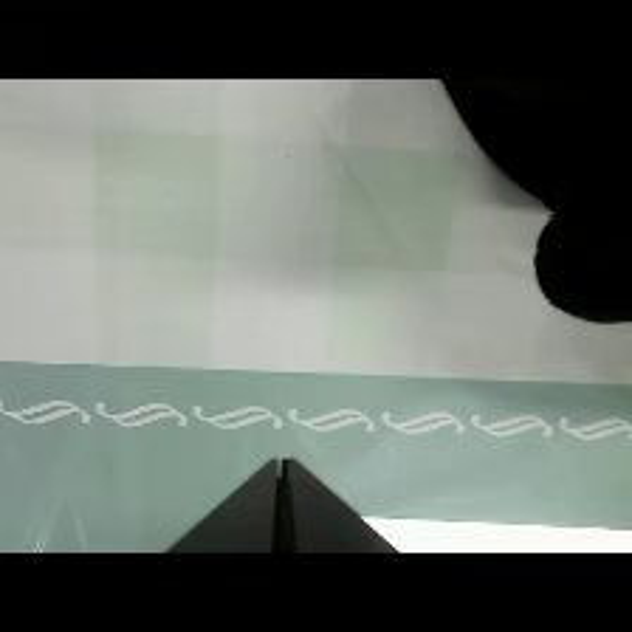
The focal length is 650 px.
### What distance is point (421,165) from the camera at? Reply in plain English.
The depth at point (421,165) is 22.7 cm.

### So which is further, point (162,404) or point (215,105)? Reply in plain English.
Comparing point (215,105) and point (162,404), the more distant object is point (162,404).

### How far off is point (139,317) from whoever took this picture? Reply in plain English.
From the viewpoint of this photo, point (139,317) is 23.8 cm away.

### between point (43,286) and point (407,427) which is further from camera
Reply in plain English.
Looking at point (43,286) and point (407,427), the one further back is point (407,427).

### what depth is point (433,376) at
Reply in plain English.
As far as I can tell, point (433,376) is 25.8 cm from the camera.

